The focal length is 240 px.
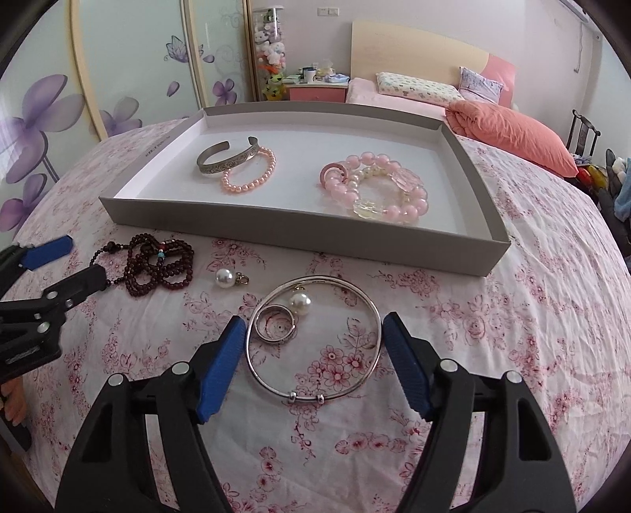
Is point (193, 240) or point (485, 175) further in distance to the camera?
point (485, 175)

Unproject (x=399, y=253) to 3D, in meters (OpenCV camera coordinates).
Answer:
(0.048, -0.001, 0.133)

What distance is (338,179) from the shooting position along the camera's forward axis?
0.180 meters

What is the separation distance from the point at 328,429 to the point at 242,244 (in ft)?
0.396

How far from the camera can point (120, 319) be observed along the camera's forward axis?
119 mm

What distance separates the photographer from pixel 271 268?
0.144m

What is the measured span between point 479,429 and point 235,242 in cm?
18.6

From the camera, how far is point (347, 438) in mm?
86

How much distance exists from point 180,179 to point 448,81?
7.129 ft

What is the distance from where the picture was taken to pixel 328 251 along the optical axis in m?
0.146

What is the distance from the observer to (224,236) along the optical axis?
155 mm

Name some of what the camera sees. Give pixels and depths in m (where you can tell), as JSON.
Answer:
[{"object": "pink pearl bracelet", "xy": [249, 178]}, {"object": "silver ring", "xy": [276, 324]}, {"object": "silver cuff", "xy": [221, 164], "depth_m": 0.198}, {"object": "grey tray", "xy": [276, 229], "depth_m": 0.137}, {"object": "large silver bangle", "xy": [306, 397]}, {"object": "loose pearl charm", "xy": [225, 278], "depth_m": 0.130}]

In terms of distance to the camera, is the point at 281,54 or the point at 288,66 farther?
the point at 288,66

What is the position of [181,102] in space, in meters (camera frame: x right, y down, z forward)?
(-0.778, -0.894, 1.047)

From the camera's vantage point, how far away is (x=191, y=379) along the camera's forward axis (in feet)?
0.221

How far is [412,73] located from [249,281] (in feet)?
6.989

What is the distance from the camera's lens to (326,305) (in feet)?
0.423

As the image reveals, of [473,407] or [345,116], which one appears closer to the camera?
[473,407]
